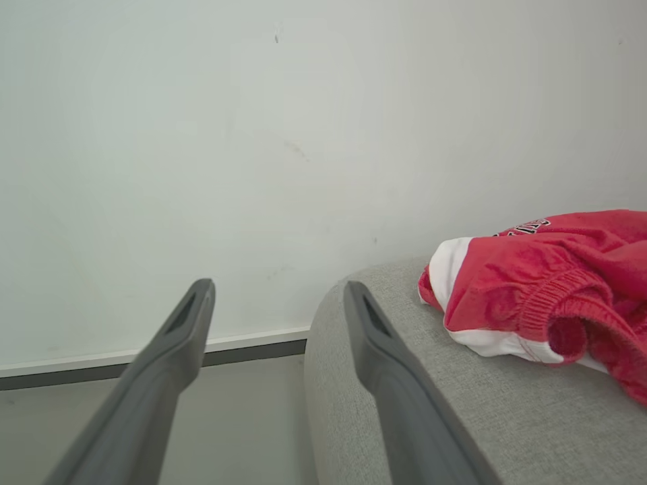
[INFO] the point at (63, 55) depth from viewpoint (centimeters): 42.2
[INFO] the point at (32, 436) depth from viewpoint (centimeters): 51.9
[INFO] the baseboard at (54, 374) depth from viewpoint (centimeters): 61.4
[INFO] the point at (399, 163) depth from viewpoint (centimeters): 57.9
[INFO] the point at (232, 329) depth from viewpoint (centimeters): 65.4
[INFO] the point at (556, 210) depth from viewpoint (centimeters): 67.1
